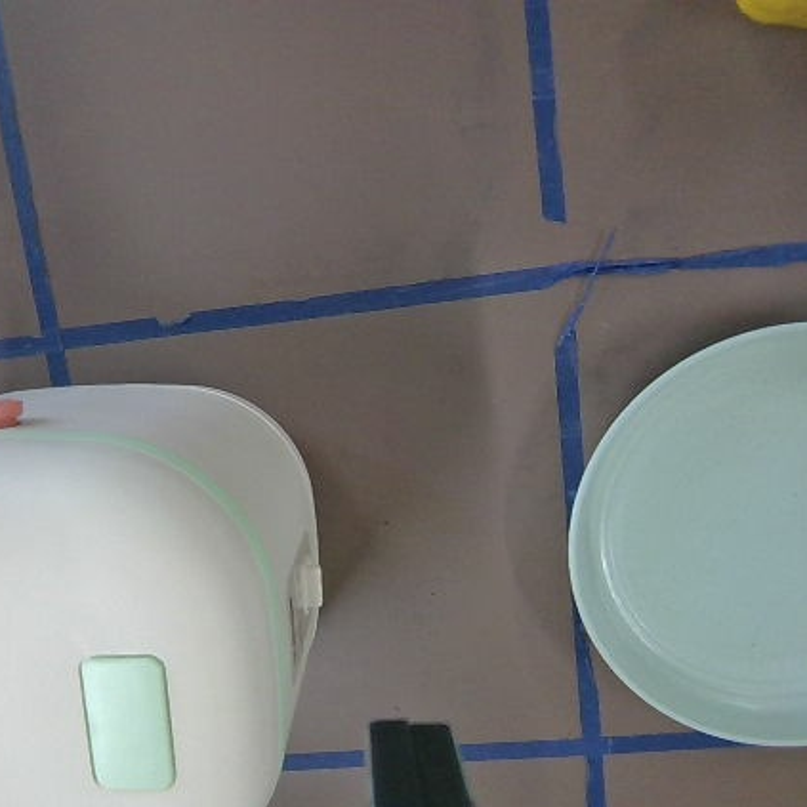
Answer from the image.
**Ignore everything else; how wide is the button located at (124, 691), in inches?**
1.0

